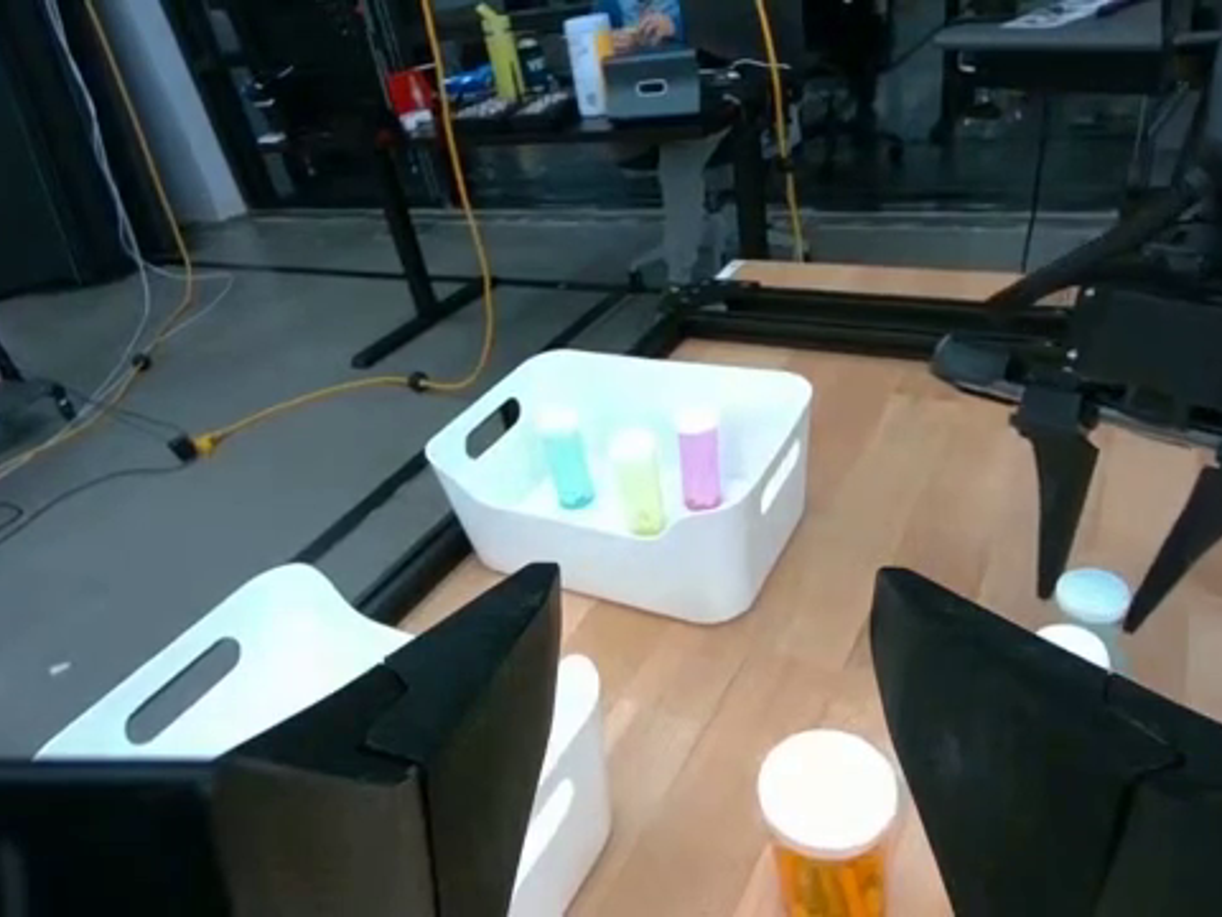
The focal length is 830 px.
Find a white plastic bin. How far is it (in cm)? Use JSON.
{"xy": [686, 574], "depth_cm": 42.1}
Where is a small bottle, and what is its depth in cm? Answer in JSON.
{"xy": [635, 441], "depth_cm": 48.1}
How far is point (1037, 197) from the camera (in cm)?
312.2
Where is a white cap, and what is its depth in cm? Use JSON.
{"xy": [828, 785], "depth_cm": 27.7}
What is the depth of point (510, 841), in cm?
8.4
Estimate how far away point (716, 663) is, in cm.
41.9
